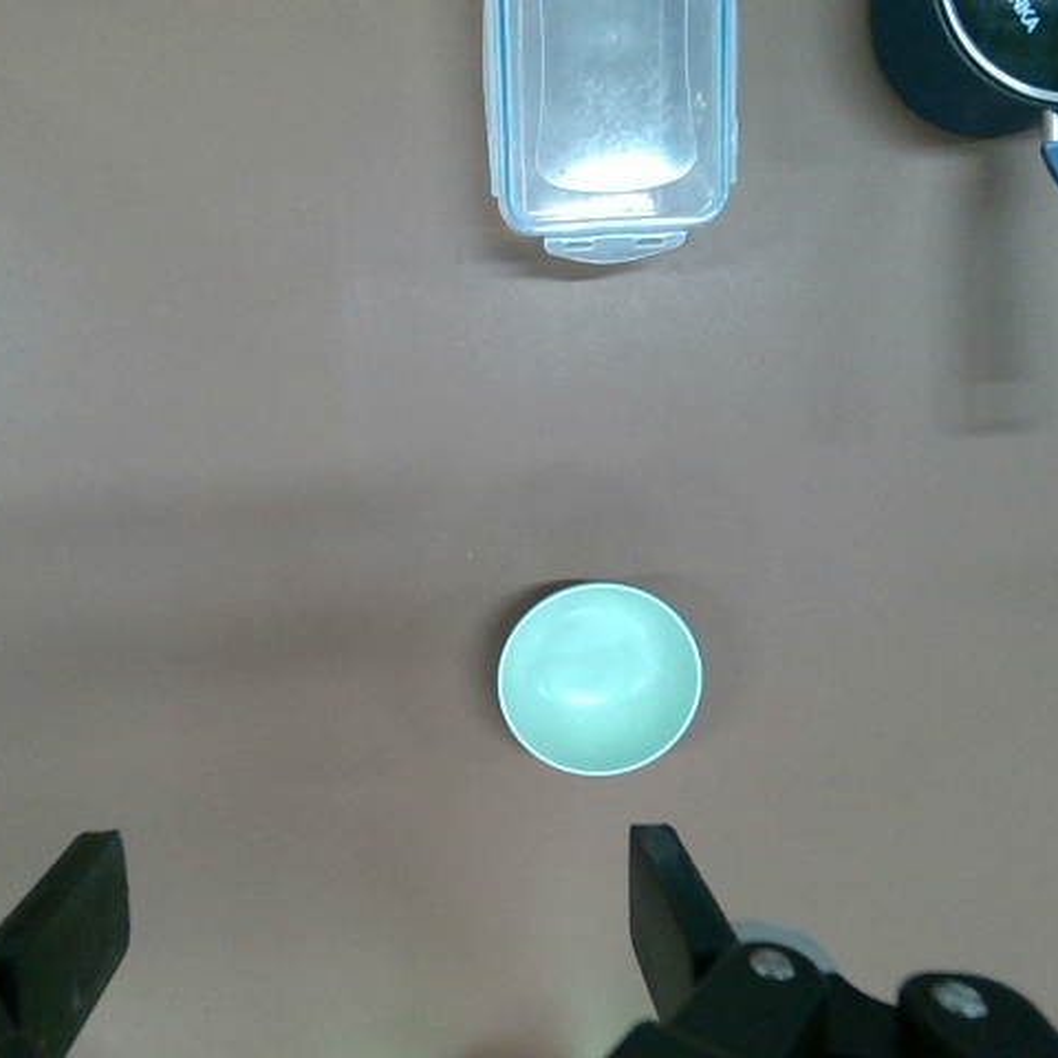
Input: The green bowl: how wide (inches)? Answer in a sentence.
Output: That'd be about 5.4 inches.
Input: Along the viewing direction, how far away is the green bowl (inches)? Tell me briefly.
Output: Maybe 23.9 inches.
